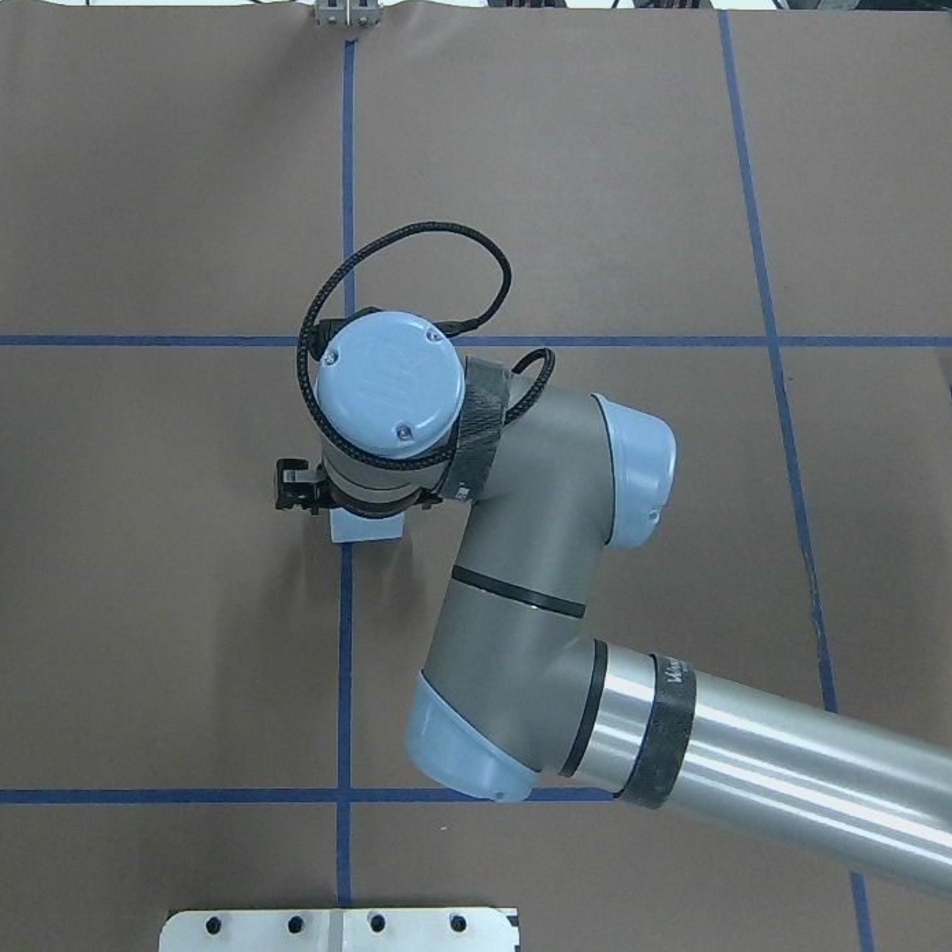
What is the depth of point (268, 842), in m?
0.745
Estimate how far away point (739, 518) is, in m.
0.844
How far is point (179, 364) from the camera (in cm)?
89.2
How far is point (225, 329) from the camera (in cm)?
90.1
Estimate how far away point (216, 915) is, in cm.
71.6
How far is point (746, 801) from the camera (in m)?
0.476
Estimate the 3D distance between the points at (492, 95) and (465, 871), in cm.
74.7
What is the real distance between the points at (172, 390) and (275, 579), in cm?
20.4
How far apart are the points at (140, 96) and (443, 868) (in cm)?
79.2
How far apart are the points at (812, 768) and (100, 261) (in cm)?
74.6
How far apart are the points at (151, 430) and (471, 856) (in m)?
0.449
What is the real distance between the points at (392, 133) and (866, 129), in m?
0.489
